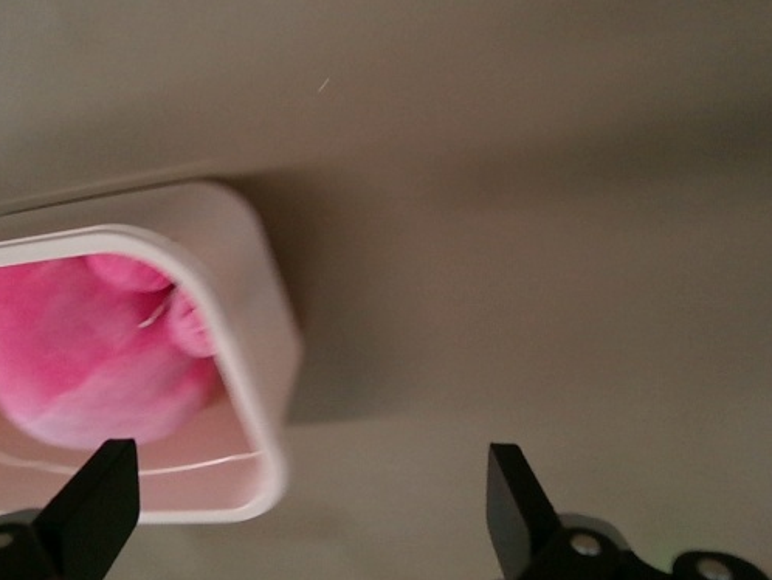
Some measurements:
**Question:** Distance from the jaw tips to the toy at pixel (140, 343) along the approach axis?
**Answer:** about 256mm

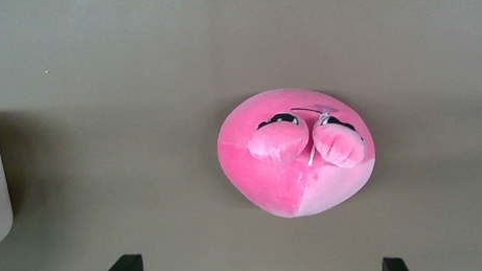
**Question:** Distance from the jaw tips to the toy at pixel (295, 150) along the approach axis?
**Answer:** about 202mm

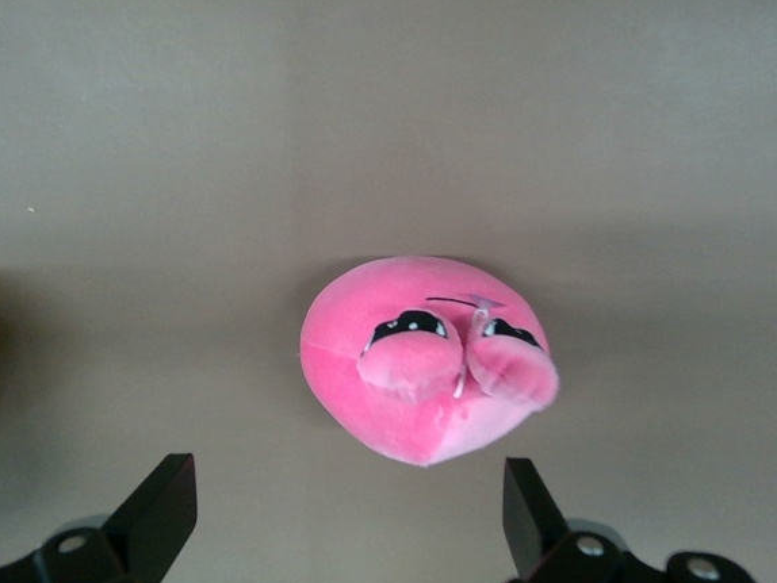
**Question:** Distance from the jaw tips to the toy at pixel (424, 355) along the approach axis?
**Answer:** about 102mm

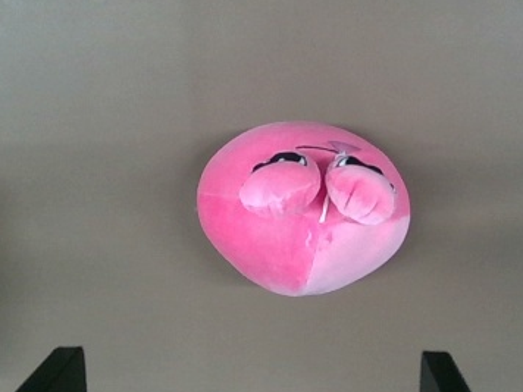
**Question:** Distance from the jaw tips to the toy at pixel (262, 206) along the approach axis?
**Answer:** about 227mm

